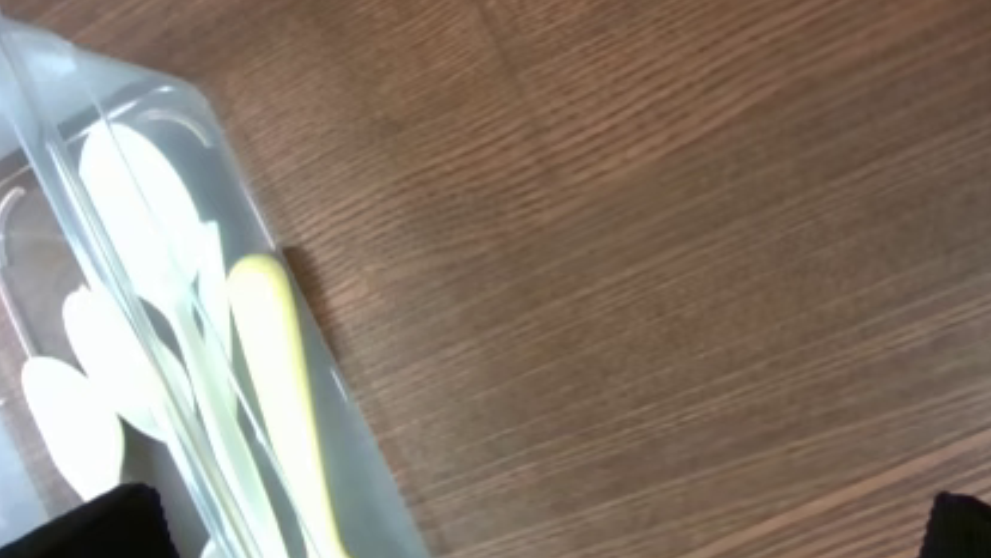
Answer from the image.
**Question:** How far past the fingertips, in the pointing direction, is the thin white plastic spoon at (75, 422)? [cm]
**Answer:** 14.7 cm

**Question:** In which direction and by how much should the end effector translate sideways to align with the thin white plastic spoon at (75, 422)? [cm]
**Answer:** 16.5 cm to the left

